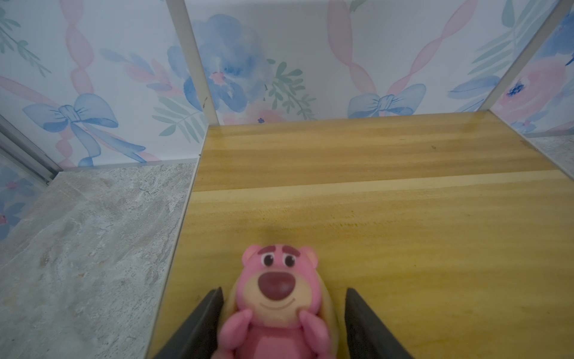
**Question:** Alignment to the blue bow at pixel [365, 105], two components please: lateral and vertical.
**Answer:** Adjust 15.9 centimetres right and 3.8 centimetres up.

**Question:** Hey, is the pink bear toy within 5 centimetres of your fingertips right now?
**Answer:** yes

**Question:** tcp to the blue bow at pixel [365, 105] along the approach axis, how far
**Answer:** 34.2 centimetres or so.

